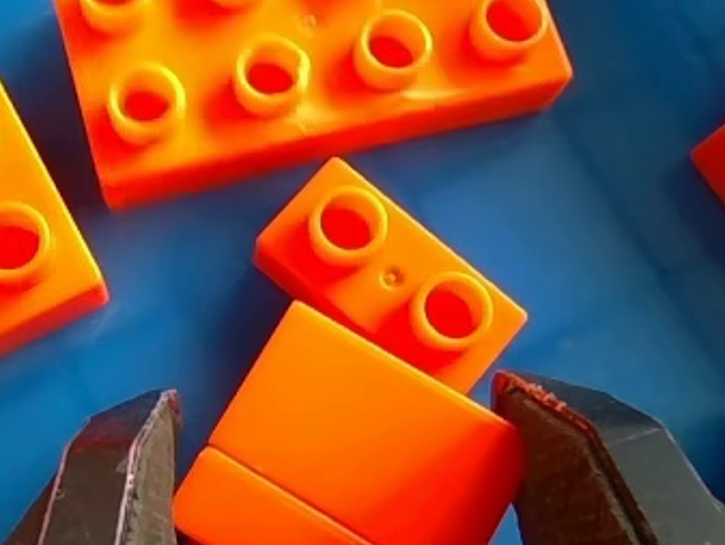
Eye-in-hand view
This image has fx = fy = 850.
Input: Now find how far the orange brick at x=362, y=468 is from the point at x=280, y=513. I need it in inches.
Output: About 0.4 in.
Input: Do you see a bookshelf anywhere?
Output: No.
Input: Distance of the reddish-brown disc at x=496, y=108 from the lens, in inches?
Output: I don't see a reddish-brown disc.
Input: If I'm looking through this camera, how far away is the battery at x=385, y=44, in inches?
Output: I don't see any battery in this image.
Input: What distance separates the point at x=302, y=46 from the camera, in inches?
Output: About 4.4 in.
